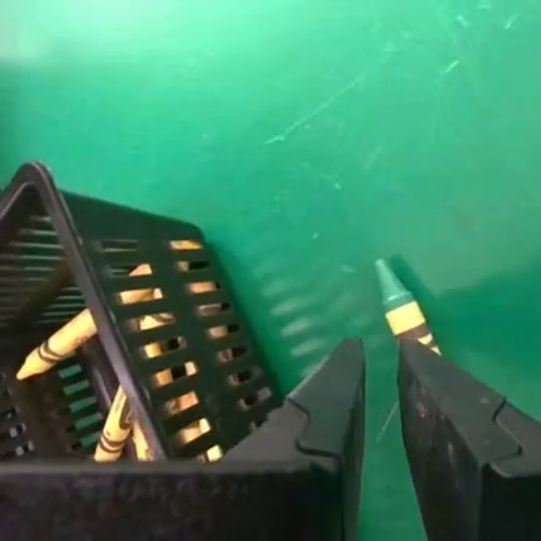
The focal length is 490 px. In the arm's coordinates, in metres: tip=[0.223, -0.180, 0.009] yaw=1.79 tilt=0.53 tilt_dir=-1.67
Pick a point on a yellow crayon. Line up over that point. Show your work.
Yellow crayon: pixel (401, 313)
Going straight down, the gripper lands at: (412, 337)
Offset right in the picture ≈ 0.000 m
Offset up in the picture ≈ 0.008 m
Picture right, in the arm's axes = (cos(yaw), sin(yaw)) = (cos(1.79), sin(1.79)) = (-0.217, 0.976)
Picture up, in the arm's axes = (-sin(yaw), cos(yaw)) = (-0.976, -0.217)
Move = offset right · picture right + offset up · picture up = 0.000 · (-0.217, 0.976) + 0.008 · (-0.976, -0.217) = (-0.008, -0.002) m
Goal = tip + move = (0.223, -0.180) + (-0.008, -0.002) = (0.215, -0.182) m
Length of the move = √((-0.008)² + (-0.002)²) = 0.008 m
Lined up before the move (within 0.02 m)? 0.008 < 0.02, so yes
